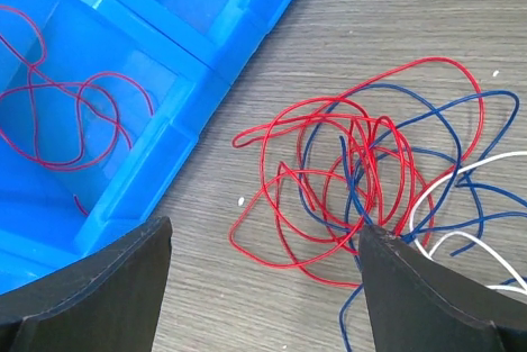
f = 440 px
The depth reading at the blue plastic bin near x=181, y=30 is 0.244 metres.
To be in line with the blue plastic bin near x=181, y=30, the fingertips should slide 0.048 metres to the left.
